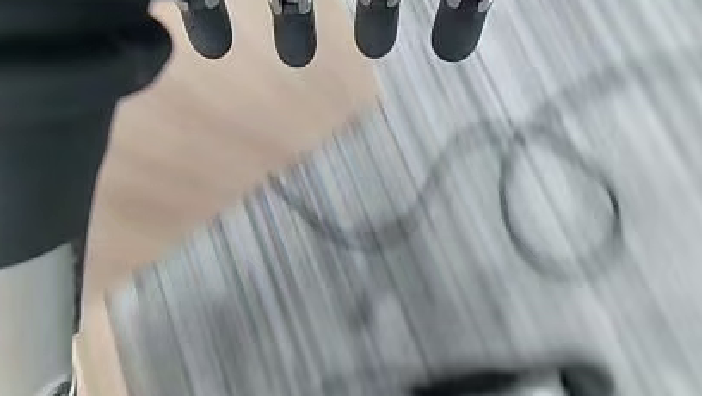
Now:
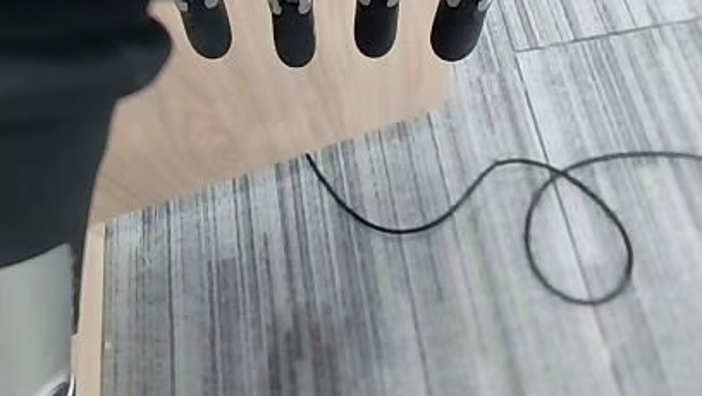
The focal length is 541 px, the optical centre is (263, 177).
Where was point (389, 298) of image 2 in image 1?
[380, 304]
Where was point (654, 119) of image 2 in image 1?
[614, 31]
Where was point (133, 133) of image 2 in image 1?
hidden
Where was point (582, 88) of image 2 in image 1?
[528, 21]
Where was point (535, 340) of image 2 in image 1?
[532, 312]
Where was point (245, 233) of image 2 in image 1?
[230, 272]
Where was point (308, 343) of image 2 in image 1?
[316, 366]
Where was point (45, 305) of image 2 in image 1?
on the gripper
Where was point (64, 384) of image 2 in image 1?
on the gripper
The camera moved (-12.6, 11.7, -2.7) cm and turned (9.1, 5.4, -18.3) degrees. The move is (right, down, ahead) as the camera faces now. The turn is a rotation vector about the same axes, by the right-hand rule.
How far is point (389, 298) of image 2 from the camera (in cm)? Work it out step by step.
Match in image 1: (380, 304)
Lens distortion: small
With the camera's turn undone = (380, 304) rotated by (-9.1, -5.4, 18.3) degrees = (272, 420)
Shift in y = 420 − 298 = 122 px
Pixels from centre = 420 − 177 = 243 px
Depth = (focal length × move down − pixels from centre × move ahead) / shift = (541 × 11.7 − 243 × (-2.7)) / 122 = (6329.7 − (-656.1)) / 122 = 6985.8 / 122 = 57.3 cm
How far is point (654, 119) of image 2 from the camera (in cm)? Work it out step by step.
Match in image 1: (614, 31)
Lens distortion: small
With the camera's turn undone = (614, 31) rotated by (-9.1, -5.4, 18.3) degrees = (555, 225)
Shift in y = 225 − 119 = 106 px
Pixels from centre = 225 − 177 = 48 px
Depth = (focal length × move down − pixels from centre × move ahead) / shift = (541 × 11.7 − 48 × (-2.7)) / 106 = (6329.7 − (-129.6)) / 106 = 6459.3 / 106 = 60.9 cm
